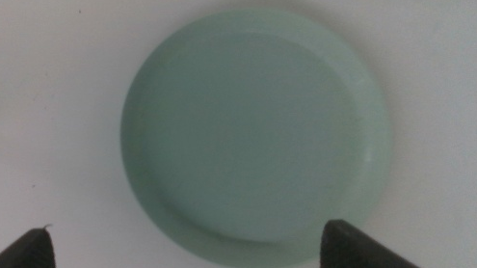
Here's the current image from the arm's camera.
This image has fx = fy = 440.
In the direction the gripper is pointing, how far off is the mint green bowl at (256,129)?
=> 19.7 centimetres
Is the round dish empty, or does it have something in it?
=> The round dish is empty.
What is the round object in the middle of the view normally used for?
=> It is normally used for holding or serving food.
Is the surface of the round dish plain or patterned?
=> Plain, with no pattern
